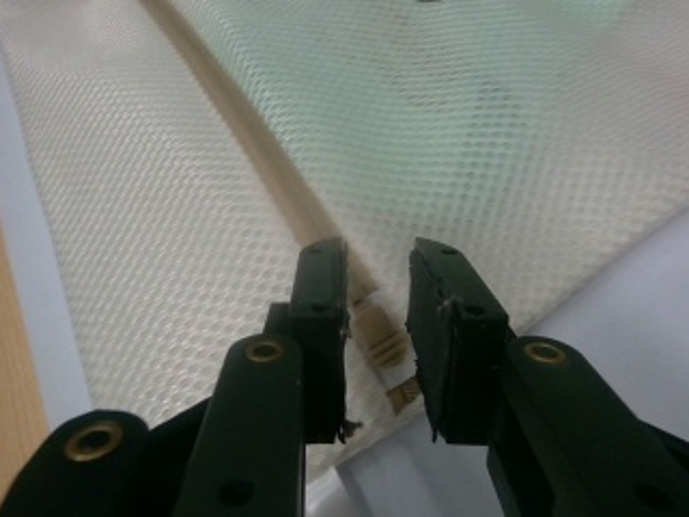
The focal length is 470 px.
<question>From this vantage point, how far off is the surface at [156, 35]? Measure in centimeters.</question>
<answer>22.0</answer>
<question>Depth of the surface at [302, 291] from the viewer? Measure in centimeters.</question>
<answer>8.3</answer>
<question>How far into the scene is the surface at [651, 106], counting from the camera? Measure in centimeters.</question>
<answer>16.9</answer>
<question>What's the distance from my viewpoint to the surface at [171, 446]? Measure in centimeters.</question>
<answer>6.2</answer>
